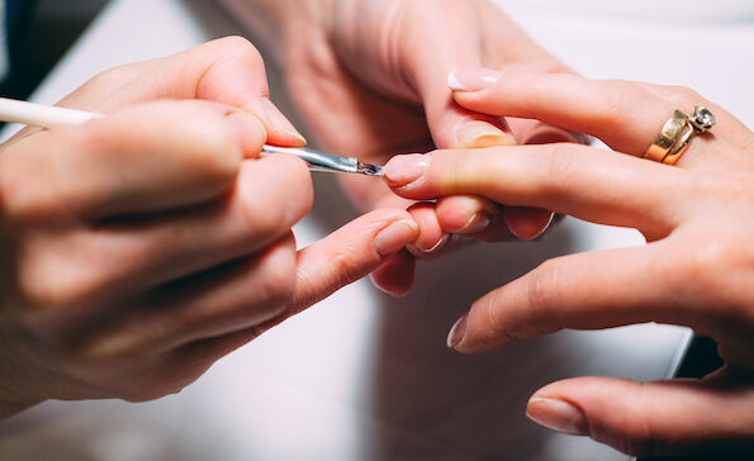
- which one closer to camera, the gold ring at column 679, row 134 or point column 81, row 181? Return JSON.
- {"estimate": "point column 81, row 181"}
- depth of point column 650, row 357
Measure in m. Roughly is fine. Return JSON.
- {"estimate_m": 0.25}
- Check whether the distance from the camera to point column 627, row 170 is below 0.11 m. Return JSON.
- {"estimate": false}
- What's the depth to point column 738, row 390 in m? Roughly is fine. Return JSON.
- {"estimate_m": 0.19}
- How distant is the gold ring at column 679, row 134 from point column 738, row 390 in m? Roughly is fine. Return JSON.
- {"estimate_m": 0.07}
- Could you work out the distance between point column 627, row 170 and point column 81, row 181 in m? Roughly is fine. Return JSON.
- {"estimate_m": 0.13}
